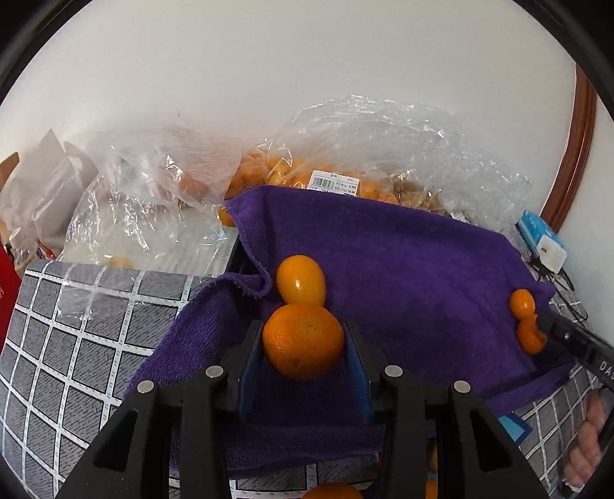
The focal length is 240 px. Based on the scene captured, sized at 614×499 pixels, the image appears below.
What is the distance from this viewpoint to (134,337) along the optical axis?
0.12 metres

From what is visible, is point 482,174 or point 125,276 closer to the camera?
point 125,276

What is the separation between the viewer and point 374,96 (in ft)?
0.91

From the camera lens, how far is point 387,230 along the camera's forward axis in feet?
0.76

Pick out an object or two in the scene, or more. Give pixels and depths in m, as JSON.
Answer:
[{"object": "smaller orange", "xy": [301, 280], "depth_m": 0.146}, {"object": "purple towel", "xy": [403, 269], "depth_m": 0.205}]

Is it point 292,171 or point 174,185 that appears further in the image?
point 292,171

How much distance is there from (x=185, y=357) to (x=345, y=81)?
374 mm

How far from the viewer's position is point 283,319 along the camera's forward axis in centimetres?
10.0

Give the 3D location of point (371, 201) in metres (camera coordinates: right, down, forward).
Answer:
(0.069, -0.066, 0.226)

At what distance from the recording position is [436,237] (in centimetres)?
23.7

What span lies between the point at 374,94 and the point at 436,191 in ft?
0.57

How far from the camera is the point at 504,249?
230 millimetres

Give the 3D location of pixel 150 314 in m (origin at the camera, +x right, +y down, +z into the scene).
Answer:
(-0.108, 0.034, 0.138)

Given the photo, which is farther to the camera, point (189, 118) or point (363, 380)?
point (189, 118)

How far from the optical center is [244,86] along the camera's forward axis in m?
0.27

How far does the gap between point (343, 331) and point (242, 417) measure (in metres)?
0.06

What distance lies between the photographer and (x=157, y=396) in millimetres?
61

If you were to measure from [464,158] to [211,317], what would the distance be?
1.287 feet
